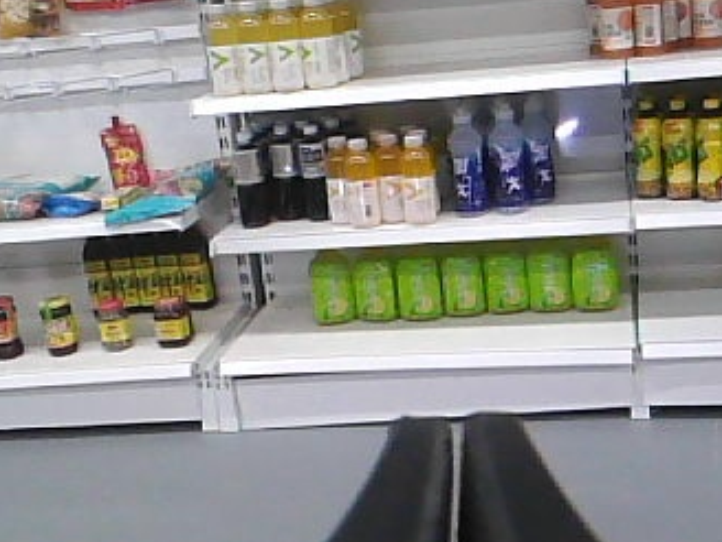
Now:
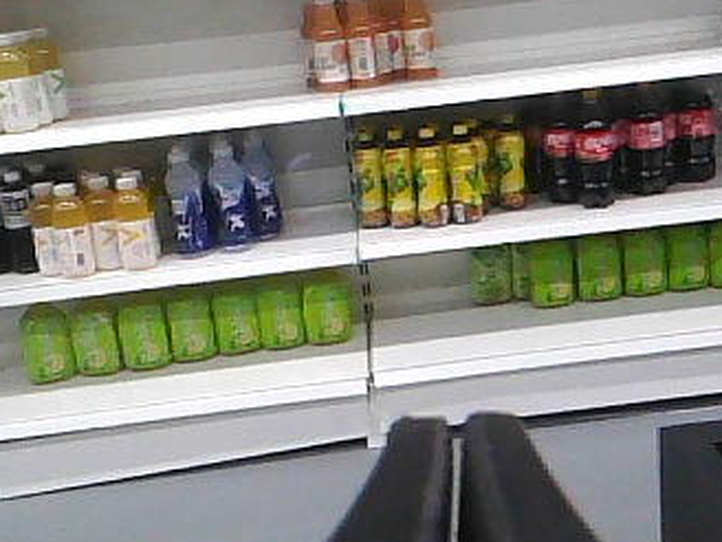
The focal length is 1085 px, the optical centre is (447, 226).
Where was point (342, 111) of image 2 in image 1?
[625, 78]
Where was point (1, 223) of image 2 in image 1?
[298, 172]
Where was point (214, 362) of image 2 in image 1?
[483, 319]
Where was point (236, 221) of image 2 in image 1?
[513, 183]
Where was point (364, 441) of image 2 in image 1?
[627, 411]
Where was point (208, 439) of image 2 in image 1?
[474, 393]
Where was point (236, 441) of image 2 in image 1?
[502, 397]
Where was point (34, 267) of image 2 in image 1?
[325, 215]
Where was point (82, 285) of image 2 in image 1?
[367, 235]
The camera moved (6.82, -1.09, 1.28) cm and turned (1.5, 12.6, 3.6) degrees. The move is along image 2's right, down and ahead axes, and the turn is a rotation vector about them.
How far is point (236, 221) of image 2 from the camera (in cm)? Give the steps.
In image 1: (513, 183)
Lens distortion: small
With the camera's turn undone = (513, 183) rotated by (-1.5, -12.6, -3.6) degrees = (271, 215)
Disparity in x = 271 − 236 = 35 px
Pixels from centre = 271 − 447 = -176 px
Depth = (focal length × move right − pixels from centre × move ahead) / disparity = (1085 × 6.82 − (-176) × 1.28) / 35 = (7399.7 − (-225.28)) / 35 = 7624.98 / 35 = 217.9 cm
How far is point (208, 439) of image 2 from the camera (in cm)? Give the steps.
In image 1: (474, 393)
Lens distortion: small
With the camera's turn undone = (474, 393) rotated by (-1.5, -12.6, -3.6) degrees = (244, 431)
Disparity in x = 244 − 208 = 36 px
Pixels from centre = 244 − 447 = -203 px
Depth = (focal length × move right − pixels from centre × move ahead) / disparity = (1085 × 6.82 − (-203) × 1.28) / 36 = (7399.7 − (-259.84)) / 36 = 7659.54 / 36 = 212.8 cm
